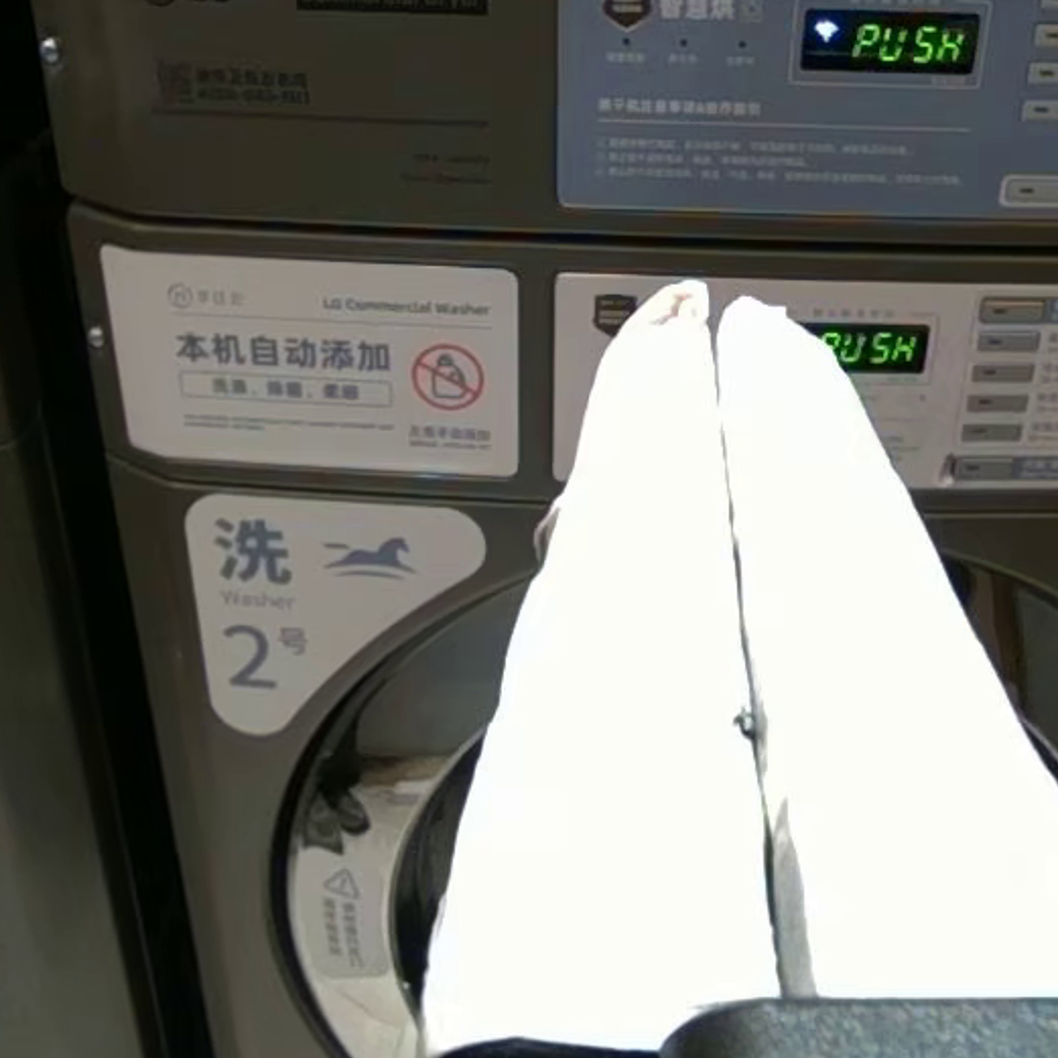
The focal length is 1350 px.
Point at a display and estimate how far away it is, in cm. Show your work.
Pixel: (864, 41)
Endpoints: (803, 39), (980, 45)
Size in the image = √((980 - 803)² + (45 - 39)²) = 177 px
True size ≈ 7.1 cm
Depth = focal length × true size / size in the image = 1350 × 7.1 / 177 = 54.2 cm
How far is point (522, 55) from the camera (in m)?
0.54
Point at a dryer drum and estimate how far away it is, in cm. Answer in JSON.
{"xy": [386, 776], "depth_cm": 73.7}
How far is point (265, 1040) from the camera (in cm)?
85.0
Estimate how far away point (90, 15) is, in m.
0.55
